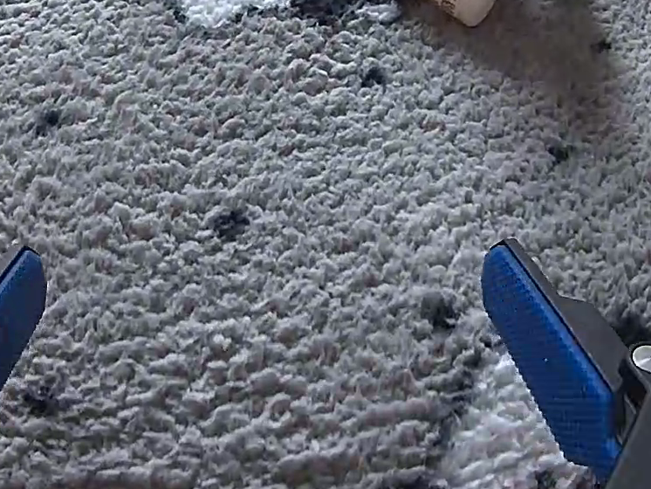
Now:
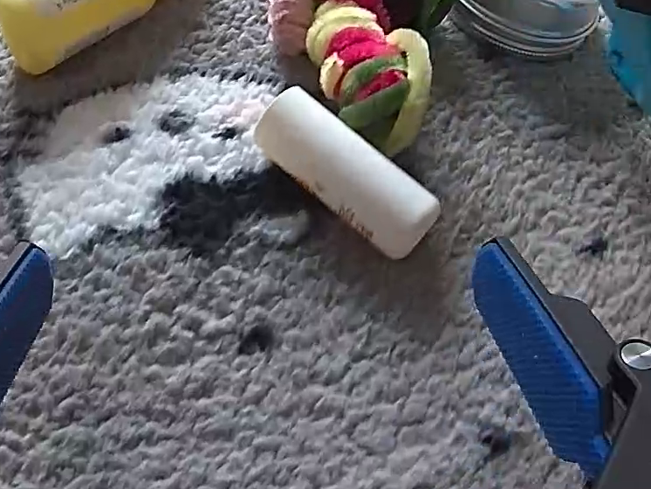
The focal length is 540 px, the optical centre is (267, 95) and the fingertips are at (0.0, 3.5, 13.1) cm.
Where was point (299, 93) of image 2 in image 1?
out of view
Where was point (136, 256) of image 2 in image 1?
[276, 23]
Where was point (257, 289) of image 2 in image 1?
[369, 47]
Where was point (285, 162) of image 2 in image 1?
out of view
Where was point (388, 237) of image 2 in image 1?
[465, 10]
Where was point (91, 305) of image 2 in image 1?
[243, 54]
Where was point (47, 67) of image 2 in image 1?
out of view
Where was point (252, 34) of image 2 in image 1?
out of view
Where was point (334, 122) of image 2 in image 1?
out of view
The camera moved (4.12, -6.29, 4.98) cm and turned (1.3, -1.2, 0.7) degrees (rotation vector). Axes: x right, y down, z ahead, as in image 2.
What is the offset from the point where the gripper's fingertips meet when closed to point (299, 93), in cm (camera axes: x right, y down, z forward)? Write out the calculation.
Same point in image 1: out of view, so can't triangulate
Depth by eye ≈ 14.6 cm
Right of the camera = (x - centre x) · depth / focal length = (299 - 267) · 14.6 / 540 = 0.9 cm
Down from the camera = (y - centre y) · depth / focal length = (93 - 95) · 14.6 / 540 = -0.1 cm
From the fingertips = (right, down, depth) - fingertips = (0.9, -0.1, 14.6) - (0.0, 3.5, 13.1) = (0.9, -3.6, 1.5) cm
Is that point where the fingertips would close? no
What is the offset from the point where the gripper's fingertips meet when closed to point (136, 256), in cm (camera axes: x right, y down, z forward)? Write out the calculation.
Same point in image 1: (276, 23)
Lens distortion: small
With the camera's turn undone = (276, 23) rotated by (-1.3, 1.2, -0.7) degrees = (286, 35)
Disparity in y = 35 - 256 = -221 px
Pixels from centre = 35 - 95 = -60 px
Depth = (focal length · move down - pixels from centre · move ahead) / disparity = (540 · (-6.29) - (-60) · 4.98) / (-221) = (-3396.6 - (-298.8)) / (-221) = -3097.8 / (-221) = 14.0 cm
Right of the camera ≈ -3.6 cm
Down from the camera ≈ 4.4 cm
From the fingertips = (right, down, depth) - fingertips = (-3.6, 4.4, 14.0) - (0.0, 3.5, 13.1) = (-3.6, 0.9, 0.9) cm
Is that point where the fingertips would close? maybe
